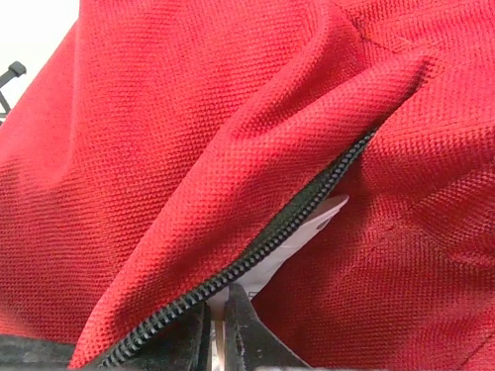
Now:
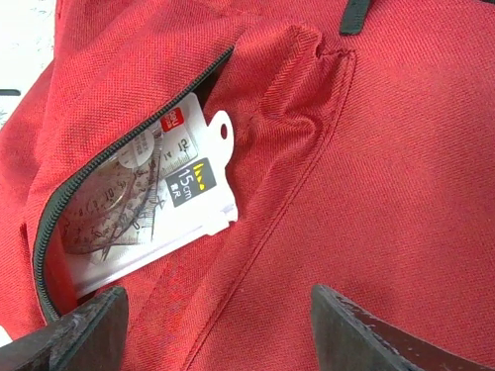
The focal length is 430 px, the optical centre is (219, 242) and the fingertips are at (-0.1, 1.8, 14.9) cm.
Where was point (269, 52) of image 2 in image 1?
[447, 154]
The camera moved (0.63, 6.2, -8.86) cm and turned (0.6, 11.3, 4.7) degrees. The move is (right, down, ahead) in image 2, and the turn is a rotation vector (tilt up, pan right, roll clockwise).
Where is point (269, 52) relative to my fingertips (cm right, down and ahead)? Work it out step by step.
Match in image 1: (447, 154)
Lens distortion: small
Without the rotation = (447, 154) rotated by (-0.6, -11.3, -4.7) degrees = (340, 152)
Parallax in y = 152 − 52 = 100 px
Pixels from centre = 152 − 242 = -90 px
Depth = (focal length × move down − pixels from centre × move ahead) / parallax = (430 × 6.2 − (-90) × (-8.86)) / 100 = (2666 − 797.4) / 100 = 1868.6 / 100 = 18.7 cm
Right of the camera = (x − centre x) × depth / focal length = (269 − 219) × 18.7 / 430 = 2.2 cm
Down from the camera = (y − centre y) × depth / focal length = (52 − 242) × 18.7 / 430 = -8.3 cm
Offset = (right, down, depth) − fingertips = (2.2, -8.3, 18.7) − (-0.1, 1.8, 14.9) = (2.3, -10.1, 3.8) cm
Between the fingers? no
